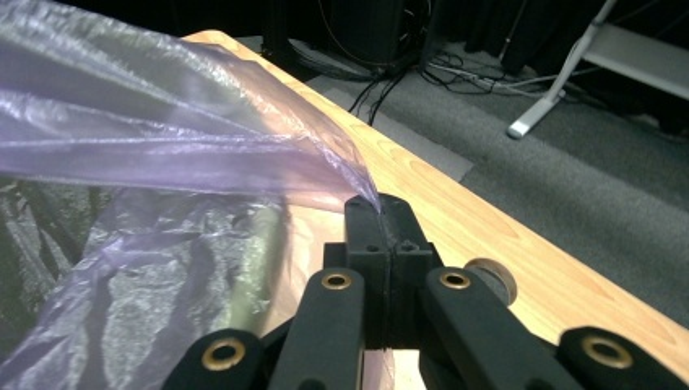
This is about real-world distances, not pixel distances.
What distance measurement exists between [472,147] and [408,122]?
0.911ft

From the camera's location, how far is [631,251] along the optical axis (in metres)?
1.160

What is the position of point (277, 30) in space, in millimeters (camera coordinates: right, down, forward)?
(-287, -710, 1516)

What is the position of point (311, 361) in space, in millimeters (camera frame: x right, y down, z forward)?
(-5, 24, 51)

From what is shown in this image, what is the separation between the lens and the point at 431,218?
35.6 centimetres

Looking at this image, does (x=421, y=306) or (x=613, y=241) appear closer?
(x=421, y=306)

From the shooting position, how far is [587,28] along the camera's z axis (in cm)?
139.7

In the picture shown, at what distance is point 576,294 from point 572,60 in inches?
60.27

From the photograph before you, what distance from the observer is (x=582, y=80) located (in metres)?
1.661

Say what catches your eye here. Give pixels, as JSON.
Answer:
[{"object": "purple bag", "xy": [163, 153]}]

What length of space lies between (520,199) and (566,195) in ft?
0.614

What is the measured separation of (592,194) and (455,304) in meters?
1.545

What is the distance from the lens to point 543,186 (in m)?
1.321

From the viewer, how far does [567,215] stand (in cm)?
123.8

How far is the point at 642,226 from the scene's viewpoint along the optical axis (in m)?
1.231

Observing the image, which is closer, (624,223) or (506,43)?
(624,223)

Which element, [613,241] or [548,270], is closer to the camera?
[548,270]

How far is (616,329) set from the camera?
29.9cm
